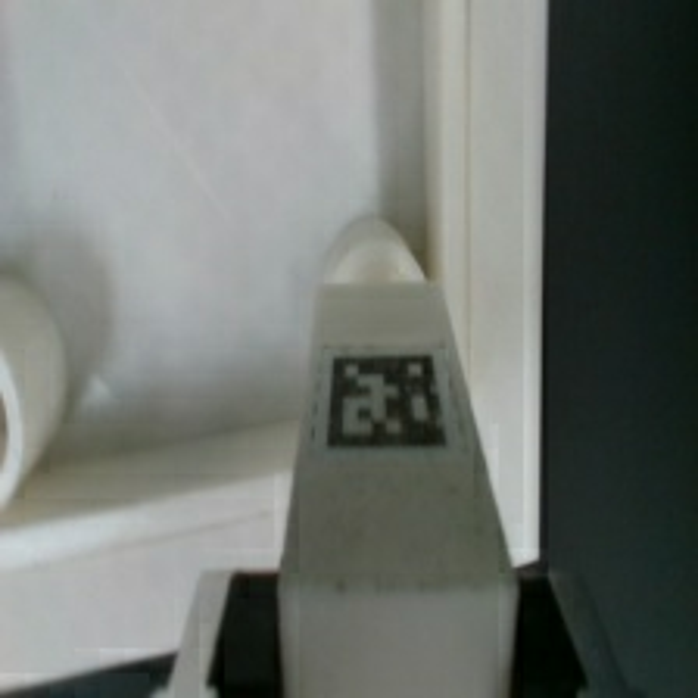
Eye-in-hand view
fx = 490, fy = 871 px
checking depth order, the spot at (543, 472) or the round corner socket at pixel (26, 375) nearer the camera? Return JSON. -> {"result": "round corner socket at pixel (26, 375)"}
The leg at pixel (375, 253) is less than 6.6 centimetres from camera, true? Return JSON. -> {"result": false}
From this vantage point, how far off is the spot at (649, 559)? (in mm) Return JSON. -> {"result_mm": 185}
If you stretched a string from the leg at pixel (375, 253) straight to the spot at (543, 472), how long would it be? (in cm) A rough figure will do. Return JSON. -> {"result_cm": 8}
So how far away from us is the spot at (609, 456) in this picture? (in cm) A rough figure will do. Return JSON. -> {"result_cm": 18}
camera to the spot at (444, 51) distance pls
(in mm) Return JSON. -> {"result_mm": 127}
